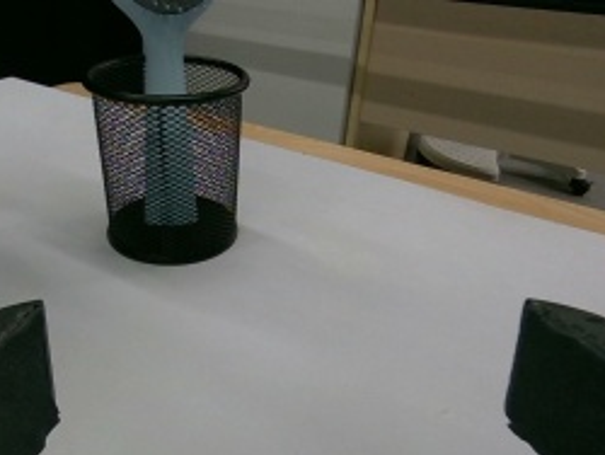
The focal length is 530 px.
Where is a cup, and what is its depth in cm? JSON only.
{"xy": [170, 156], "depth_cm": 27.1}
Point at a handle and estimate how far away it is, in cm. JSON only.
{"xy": [168, 110], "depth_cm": 25.4}
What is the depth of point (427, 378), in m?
0.238
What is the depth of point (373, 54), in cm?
138.2
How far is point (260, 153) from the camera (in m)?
0.457
